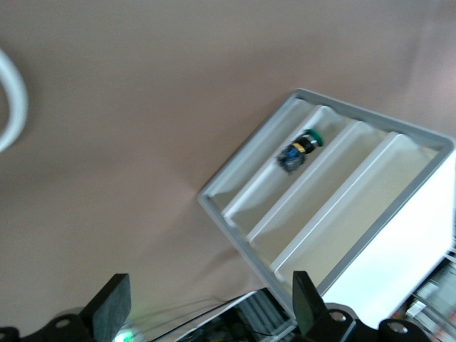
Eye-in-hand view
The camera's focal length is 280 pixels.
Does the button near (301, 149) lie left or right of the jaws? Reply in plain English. The button near (301, 149) lies to the gripper's right.
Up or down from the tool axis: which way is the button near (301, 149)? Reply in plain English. Move the gripper up.
